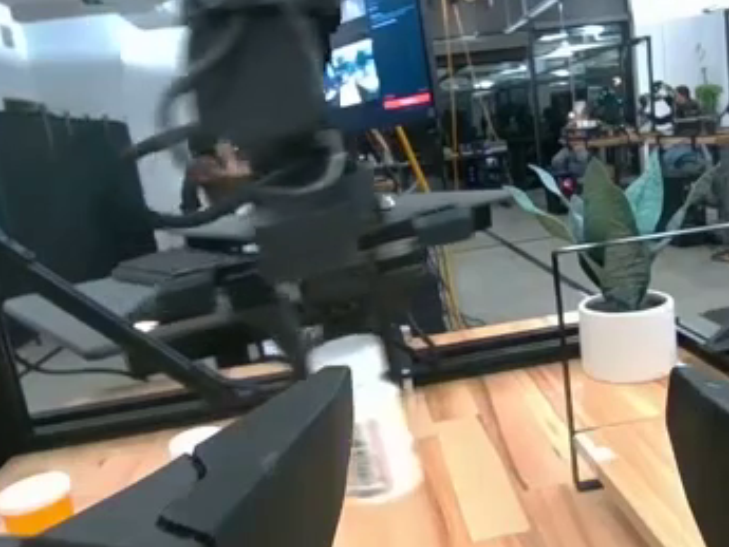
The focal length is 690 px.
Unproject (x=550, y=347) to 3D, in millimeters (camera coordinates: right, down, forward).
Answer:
(212, 84, 755)

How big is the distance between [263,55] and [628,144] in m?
5.00

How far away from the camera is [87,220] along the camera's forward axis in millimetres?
4757

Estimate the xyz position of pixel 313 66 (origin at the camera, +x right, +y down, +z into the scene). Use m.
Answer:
(-0.022, -0.095, 0.318)

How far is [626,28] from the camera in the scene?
4808 mm

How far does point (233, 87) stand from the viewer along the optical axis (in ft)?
1.03

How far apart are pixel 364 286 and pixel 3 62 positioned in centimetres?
519.5

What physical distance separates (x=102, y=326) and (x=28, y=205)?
4.06 metres

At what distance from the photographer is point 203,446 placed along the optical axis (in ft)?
0.26

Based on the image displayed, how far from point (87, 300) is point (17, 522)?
28.9 cm

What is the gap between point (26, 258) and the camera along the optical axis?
0.73m

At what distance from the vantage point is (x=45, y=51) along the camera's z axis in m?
4.84

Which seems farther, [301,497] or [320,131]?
[320,131]

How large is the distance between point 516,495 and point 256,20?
14.59 inches

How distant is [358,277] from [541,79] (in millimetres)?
4934

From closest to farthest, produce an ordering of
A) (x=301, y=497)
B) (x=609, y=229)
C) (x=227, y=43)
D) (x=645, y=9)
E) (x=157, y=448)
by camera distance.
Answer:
(x=301, y=497) < (x=227, y=43) < (x=609, y=229) < (x=157, y=448) < (x=645, y=9)

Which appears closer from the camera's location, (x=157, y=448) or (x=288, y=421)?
(x=288, y=421)

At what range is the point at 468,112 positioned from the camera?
4982mm

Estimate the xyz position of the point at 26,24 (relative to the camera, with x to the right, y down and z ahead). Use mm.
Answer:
(-2213, -1653, 4816)

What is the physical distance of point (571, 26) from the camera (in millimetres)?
4857

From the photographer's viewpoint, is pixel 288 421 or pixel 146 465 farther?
pixel 146 465

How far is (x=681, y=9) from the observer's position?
4687mm

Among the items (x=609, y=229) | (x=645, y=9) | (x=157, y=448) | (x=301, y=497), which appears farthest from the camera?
(x=645, y=9)
